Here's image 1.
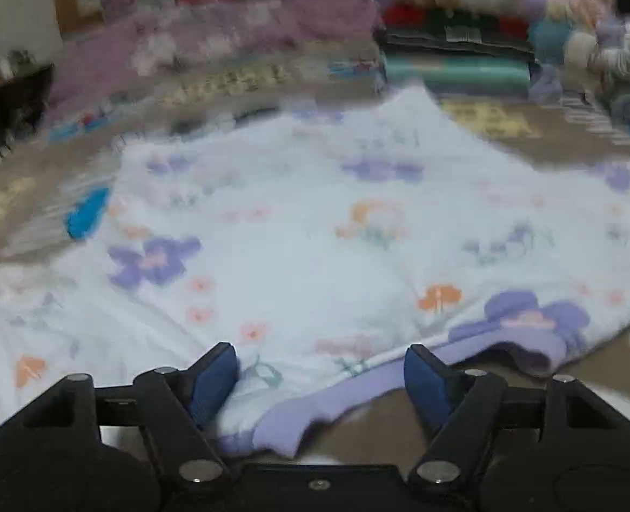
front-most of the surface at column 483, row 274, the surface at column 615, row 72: The surface at column 483, row 274.
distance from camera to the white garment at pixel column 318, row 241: 0.21 m.
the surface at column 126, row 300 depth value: 0.19 m.
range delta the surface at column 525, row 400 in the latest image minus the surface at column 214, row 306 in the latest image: -0.10 m.
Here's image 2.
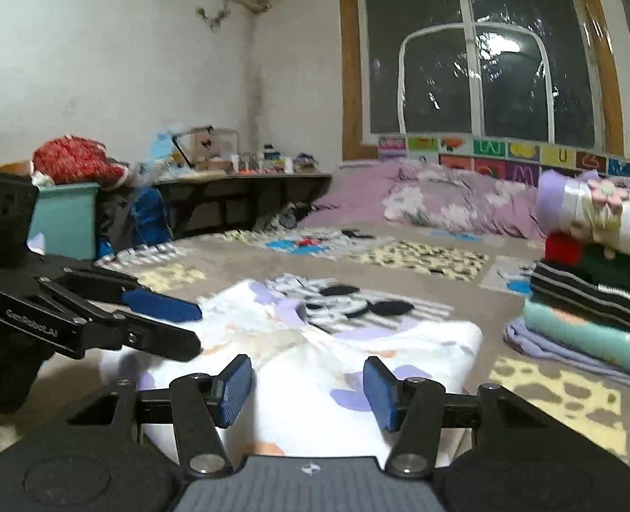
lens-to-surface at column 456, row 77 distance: 1.51 m.
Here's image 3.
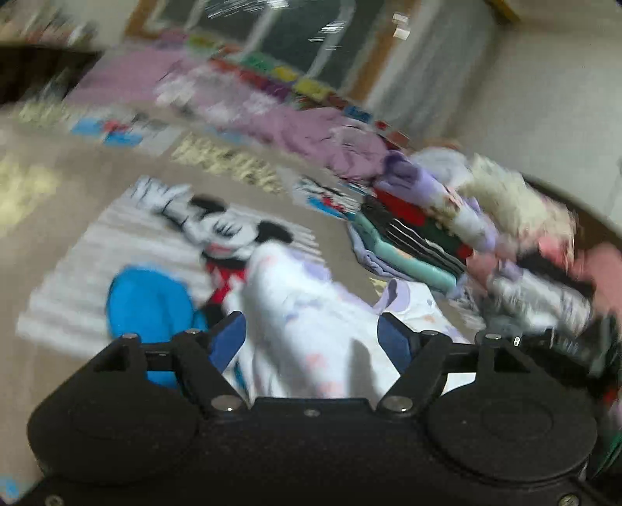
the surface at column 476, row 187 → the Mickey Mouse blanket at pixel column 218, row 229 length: 0.97 m.
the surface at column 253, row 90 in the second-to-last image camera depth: 2.30 m.
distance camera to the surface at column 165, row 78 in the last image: 1.03 m.
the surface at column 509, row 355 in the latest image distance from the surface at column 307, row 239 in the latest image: 0.42 m.
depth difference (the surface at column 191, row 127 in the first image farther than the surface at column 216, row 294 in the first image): 0.34 m.
